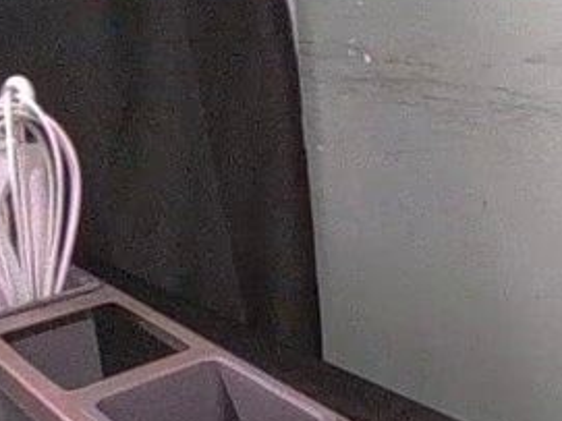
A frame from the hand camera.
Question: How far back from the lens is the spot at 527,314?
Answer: about 82.0 cm

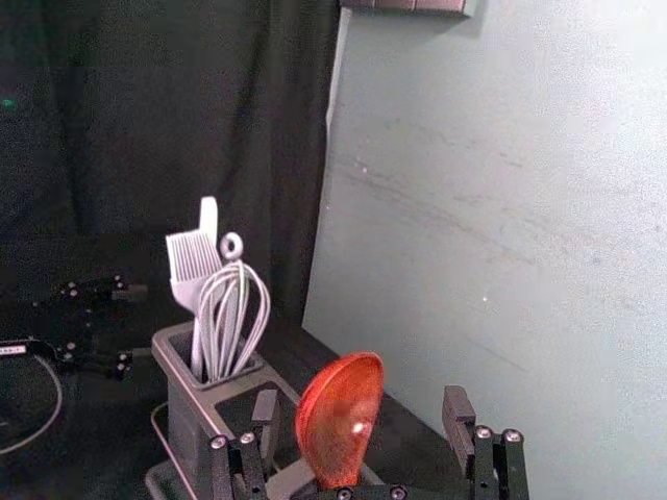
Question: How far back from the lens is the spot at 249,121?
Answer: about 83.5 cm

